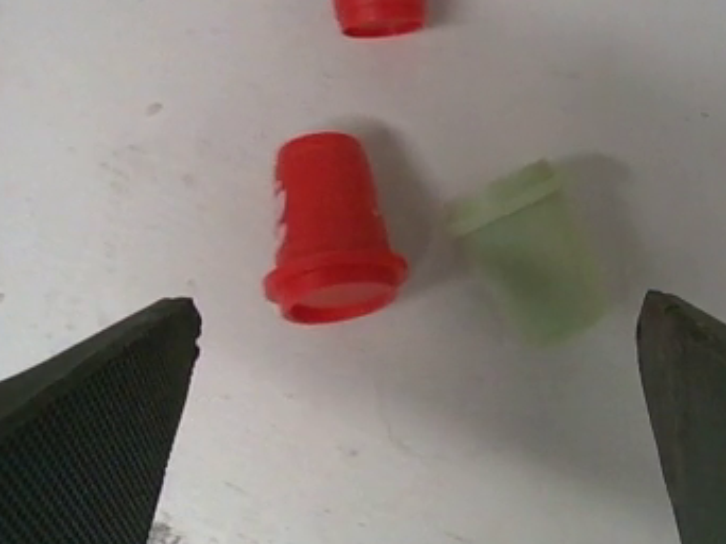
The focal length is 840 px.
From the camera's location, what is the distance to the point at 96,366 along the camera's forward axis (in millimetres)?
112

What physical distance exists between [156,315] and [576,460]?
0.427ft

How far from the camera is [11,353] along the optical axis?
23.4 cm

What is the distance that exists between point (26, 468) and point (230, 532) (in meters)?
0.140

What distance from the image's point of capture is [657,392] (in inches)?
5.50

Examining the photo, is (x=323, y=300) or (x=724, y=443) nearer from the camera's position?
(x=724, y=443)

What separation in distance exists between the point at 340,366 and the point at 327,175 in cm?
5.3

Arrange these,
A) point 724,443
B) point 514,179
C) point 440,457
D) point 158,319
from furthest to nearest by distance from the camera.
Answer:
1. point 440,457
2. point 514,179
3. point 158,319
4. point 724,443

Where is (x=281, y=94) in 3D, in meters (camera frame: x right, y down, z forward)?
(-0.023, -0.051, 0.239)

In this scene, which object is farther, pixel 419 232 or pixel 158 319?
pixel 419 232

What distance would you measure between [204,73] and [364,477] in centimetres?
12.2

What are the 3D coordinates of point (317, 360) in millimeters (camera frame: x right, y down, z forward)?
(-12, 24, 229)

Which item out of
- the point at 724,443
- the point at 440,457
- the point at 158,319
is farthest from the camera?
the point at 440,457

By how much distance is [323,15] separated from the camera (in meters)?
0.241

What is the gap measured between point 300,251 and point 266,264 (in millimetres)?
32

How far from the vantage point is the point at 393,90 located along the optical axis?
237mm

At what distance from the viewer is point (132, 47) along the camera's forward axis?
24.3cm

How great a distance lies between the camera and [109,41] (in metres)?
0.244

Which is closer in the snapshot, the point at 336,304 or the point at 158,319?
the point at 158,319

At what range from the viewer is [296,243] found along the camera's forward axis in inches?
8.07

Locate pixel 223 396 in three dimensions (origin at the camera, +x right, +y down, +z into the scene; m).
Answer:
(-0.037, 0.033, 0.229)

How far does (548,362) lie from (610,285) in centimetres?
2.7

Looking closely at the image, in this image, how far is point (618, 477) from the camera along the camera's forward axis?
0.724 feet
